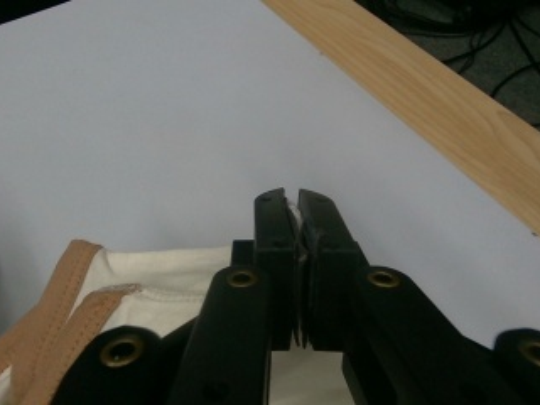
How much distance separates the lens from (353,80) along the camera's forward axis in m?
0.290

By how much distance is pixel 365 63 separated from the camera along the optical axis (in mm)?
330

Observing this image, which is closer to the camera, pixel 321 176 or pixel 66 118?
pixel 321 176

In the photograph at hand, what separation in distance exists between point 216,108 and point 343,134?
3.69 inches

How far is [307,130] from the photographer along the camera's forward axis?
26.0 cm

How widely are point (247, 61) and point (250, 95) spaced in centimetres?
3.9

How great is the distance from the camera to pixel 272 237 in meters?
0.085

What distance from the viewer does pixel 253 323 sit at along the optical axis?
2.43 inches

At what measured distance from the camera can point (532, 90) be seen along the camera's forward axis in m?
1.197

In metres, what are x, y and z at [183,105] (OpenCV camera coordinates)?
(-0.065, -0.073, 0.271)

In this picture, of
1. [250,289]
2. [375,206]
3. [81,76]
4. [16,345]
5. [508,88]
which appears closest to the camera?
[250,289]

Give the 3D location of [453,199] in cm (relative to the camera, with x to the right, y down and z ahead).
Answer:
(11.3, -0.2, 23.1)

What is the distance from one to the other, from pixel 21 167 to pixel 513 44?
1568 mm

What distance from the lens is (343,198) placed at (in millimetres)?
230

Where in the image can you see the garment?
(107,296)

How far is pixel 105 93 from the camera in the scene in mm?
277

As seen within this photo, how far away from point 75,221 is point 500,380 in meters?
0.226

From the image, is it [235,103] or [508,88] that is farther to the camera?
[508,88]
